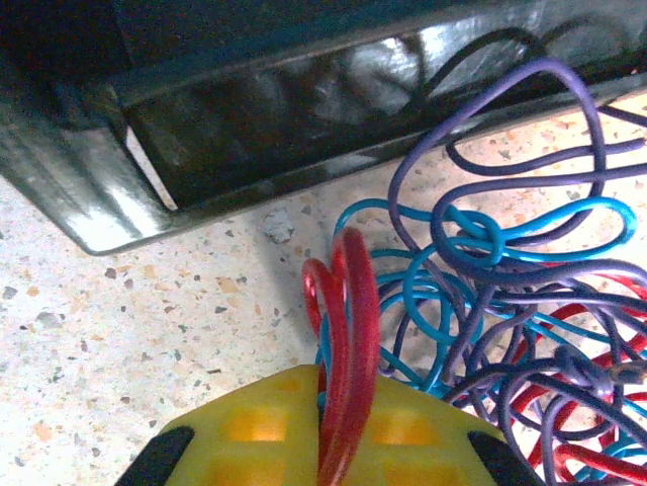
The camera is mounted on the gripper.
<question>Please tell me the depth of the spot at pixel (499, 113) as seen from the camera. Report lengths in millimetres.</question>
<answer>69</answer>
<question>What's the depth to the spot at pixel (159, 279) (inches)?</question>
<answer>3.6</answer>
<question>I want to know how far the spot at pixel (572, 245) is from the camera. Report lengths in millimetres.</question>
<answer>109</answer>
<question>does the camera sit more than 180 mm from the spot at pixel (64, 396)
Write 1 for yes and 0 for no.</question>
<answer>0</answer>
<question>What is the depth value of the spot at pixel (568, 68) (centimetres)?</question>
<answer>6.5</answer>
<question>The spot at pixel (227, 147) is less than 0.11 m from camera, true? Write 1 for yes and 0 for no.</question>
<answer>1</answer>
